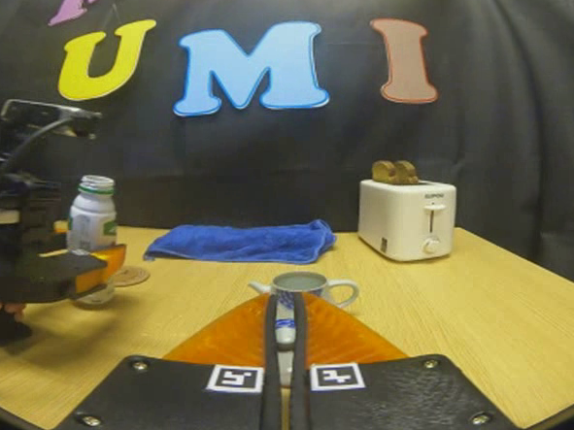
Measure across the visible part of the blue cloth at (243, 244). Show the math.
True size ≈ 34.1 cm
Edge pixels: (148, 248), (334, 241)
Size in the image = √((334 - 148)² + (248 - 241)²) = 186 px
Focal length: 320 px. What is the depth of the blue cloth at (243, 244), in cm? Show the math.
Depth = focal length · true size / size in the image = 320 · 34.1 / 186 = 58.7 cm
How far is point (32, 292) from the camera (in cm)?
17.7
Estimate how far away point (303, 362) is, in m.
0.08
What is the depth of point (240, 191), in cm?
74.3
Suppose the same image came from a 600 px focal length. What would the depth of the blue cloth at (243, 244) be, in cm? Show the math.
Depth = focal length · true size / size in the image = 600 · 34.1 / 186 = 110.0 cm
